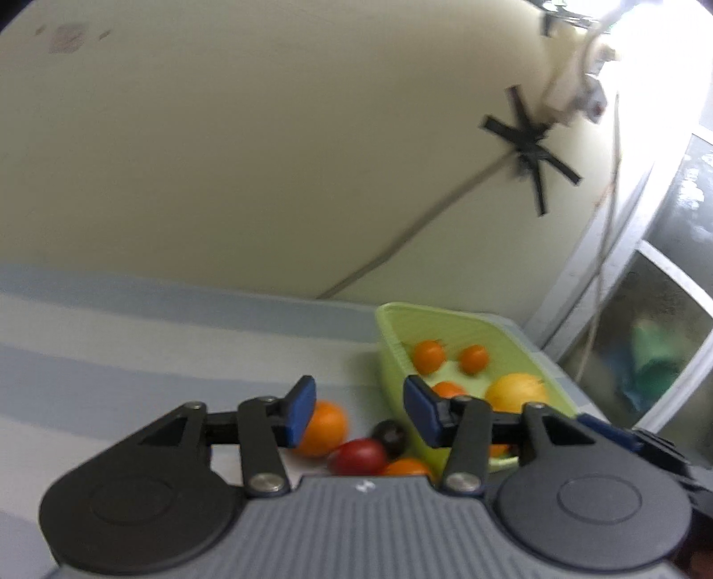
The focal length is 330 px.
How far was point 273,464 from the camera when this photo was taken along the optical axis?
67 millimetres

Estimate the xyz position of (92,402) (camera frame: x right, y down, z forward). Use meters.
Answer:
(-0.176, 0.063, 0.155)

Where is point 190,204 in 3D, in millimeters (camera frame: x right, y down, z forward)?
(-158, -93, 263)

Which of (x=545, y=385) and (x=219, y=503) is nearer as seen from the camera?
(x=219, y=503)

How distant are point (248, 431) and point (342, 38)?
0.298m

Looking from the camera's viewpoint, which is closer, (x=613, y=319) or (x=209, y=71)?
(x=209, y=71)

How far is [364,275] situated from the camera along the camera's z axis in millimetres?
396

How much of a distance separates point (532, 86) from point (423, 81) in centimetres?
15.8

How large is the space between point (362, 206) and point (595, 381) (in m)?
0.540

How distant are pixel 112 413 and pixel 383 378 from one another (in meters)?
0.222

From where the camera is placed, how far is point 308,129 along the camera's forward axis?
0.264m

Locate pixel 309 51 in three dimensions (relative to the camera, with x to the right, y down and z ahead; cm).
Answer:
(-4.6, -21.5, 21.6)

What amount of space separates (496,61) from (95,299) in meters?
0.466

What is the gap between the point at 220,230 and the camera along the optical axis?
0.292 meters

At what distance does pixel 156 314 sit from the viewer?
0.816 ft

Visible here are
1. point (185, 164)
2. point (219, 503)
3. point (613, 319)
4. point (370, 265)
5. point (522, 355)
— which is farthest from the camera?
point (613, 319)

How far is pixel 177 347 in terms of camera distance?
23.2 centimetres

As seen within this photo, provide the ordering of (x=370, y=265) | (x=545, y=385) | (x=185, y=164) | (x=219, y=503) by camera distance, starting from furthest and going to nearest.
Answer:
(x=370, y=265), (x=545, y=385), (x=185, y=164), (x=219, y=503)

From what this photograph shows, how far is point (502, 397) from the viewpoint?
0.256 metres

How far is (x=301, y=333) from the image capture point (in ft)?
1.029

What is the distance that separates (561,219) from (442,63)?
0.341m

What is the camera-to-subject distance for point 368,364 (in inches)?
12.31

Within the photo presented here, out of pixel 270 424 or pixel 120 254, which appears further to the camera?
pixel 120 254
